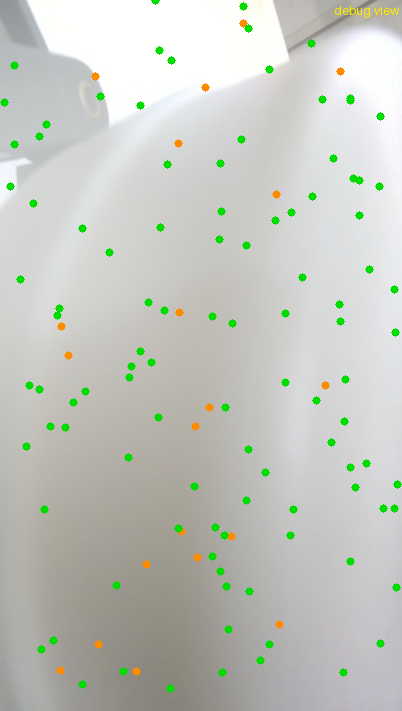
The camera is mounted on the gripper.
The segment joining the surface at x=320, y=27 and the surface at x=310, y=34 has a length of 3.1 cm.
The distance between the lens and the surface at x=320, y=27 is 103.9 cm.
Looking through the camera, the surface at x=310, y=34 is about 106.0 cm away.
